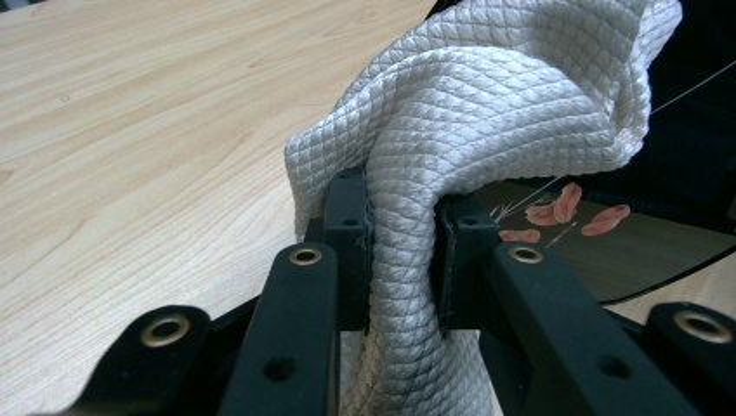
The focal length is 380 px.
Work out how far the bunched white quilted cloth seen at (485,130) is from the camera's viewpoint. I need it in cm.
8.5
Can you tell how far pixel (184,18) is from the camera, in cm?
33.1
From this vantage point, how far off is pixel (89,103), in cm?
26.6
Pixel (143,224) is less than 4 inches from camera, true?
no
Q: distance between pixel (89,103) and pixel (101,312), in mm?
163
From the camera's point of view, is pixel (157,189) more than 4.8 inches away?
yes
